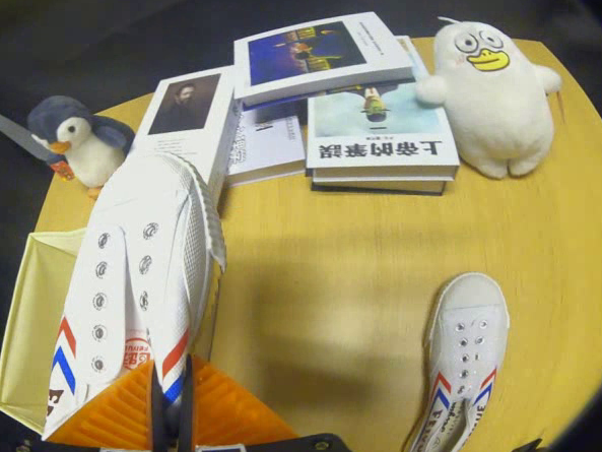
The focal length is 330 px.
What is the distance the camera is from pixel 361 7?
49.3 centimetres

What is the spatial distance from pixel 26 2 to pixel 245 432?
86.6cm

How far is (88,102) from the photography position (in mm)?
703

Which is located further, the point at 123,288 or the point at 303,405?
the point at 303,405

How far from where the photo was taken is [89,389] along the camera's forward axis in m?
0.107

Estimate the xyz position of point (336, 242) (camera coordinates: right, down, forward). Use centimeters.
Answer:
(4.4, 2.2, 40.4)

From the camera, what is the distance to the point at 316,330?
0.362 metres

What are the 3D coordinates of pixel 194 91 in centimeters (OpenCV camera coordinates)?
(-16.1, -26.0, 49.8)

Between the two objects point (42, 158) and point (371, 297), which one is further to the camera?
point (42, 158)

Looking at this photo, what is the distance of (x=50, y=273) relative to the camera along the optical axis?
334mm

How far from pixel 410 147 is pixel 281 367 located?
307 mm

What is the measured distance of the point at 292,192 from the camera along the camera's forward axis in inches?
17.64

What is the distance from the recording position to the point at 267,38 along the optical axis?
45.1 cm

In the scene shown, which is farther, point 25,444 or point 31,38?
point 31,38

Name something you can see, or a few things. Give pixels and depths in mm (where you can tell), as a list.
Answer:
- white duck plush (492, 103)
- white canvas shoe (142, 275)
- penguin plush (81, 138): 421 mm
- open cream storage box (30, 326): 285 mm
- wooden table (376, 275): 376 mm

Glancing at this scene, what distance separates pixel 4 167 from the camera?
0.756 m

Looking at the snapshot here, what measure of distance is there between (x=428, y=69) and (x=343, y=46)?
19.5cm

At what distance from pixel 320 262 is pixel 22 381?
400 mm
